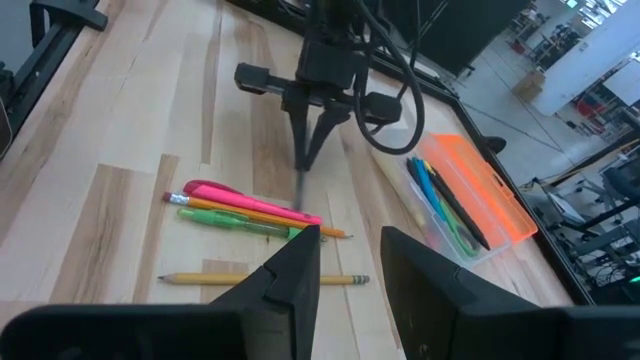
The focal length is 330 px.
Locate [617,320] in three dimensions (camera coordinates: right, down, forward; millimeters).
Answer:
(33, 15, 36)

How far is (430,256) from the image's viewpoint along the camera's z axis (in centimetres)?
8.1

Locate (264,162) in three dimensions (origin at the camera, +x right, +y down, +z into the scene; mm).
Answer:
(-62, -21, 358)

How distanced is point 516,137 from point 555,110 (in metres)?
1.07

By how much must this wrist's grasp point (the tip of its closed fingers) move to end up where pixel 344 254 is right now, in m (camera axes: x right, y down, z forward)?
(0.013, 0.056, 0.226)

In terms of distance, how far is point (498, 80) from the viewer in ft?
15.91

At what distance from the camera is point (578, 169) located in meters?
3.37

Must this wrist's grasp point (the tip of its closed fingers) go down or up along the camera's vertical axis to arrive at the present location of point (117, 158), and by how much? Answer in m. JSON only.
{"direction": "up", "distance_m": 0.038}

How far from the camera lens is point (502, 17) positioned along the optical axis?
3.65m

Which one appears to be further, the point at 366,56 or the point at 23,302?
the point at 366,56

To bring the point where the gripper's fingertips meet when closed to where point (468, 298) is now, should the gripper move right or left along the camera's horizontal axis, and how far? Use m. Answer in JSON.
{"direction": "right", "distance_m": 0.017}

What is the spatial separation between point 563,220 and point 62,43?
3.64 m

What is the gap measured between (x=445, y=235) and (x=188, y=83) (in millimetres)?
352

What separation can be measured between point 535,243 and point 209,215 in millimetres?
581

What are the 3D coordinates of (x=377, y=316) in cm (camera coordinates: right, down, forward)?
(5.3, 12.8, 30.8)

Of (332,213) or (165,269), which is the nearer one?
(165,269)

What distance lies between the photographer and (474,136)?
0.75 metres

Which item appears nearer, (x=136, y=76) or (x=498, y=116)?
(x=136, y=76)

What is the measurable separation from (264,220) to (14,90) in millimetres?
228

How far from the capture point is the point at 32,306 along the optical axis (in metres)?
0.19

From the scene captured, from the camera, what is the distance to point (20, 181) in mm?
224

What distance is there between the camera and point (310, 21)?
0.35 m

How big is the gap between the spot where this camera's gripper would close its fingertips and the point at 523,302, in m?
0.06

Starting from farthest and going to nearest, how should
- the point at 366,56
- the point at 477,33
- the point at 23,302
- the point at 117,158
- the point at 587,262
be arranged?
the point at 477,33, the point at 587,262, the point at 366,56, the point at 117,158, the point at 23,302

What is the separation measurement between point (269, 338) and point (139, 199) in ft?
0.84

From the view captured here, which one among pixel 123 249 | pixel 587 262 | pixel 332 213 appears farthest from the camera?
pixel 587 262

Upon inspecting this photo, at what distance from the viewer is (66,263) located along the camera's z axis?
20.8 cm
